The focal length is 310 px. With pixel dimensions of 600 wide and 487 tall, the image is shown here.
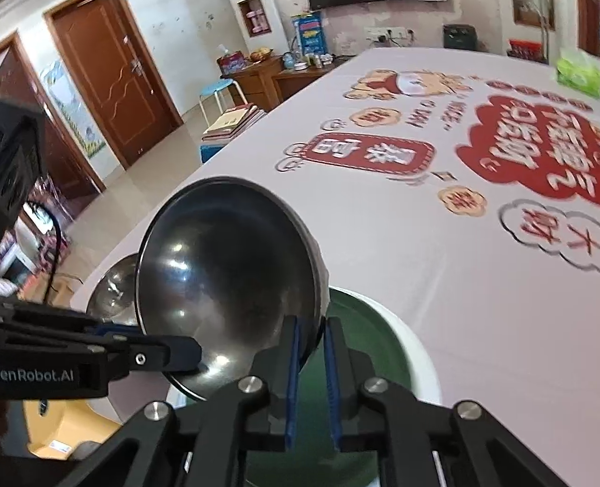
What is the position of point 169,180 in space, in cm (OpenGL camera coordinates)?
(-109.2, 52.1, -234.6)

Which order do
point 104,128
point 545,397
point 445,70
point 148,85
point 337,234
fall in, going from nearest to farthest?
point 545,397, point 337,234, point 445,70, point 104,128, point 148,85

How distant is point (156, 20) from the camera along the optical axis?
8.315ft

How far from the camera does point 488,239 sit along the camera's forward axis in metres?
0.278

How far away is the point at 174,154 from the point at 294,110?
2475mm

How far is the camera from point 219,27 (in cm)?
315.0

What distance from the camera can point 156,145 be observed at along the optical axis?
3137 mm

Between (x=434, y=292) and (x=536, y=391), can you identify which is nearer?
(x=536, y=391)

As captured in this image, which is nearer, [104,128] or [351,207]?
[351,207]

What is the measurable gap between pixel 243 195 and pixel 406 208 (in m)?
0.243

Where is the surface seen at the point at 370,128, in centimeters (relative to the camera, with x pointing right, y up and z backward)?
(12.0, 19.8, -49.0)

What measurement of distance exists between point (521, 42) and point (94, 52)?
12.434ft

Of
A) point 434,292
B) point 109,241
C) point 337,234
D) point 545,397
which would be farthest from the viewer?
point 109,241

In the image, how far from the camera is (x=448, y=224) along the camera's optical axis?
30.7 cm

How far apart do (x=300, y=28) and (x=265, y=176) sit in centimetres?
238.4

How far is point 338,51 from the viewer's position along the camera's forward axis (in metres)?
2.214

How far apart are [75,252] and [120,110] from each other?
170.5cm

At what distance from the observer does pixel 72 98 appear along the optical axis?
2162 mm

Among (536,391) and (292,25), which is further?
(292,25)

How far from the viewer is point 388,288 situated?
0.278 meters

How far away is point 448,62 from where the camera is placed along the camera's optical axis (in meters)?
0.663

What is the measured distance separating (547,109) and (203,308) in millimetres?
674

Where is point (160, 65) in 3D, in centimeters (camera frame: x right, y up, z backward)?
(-164.2, 206.9, -283.9)
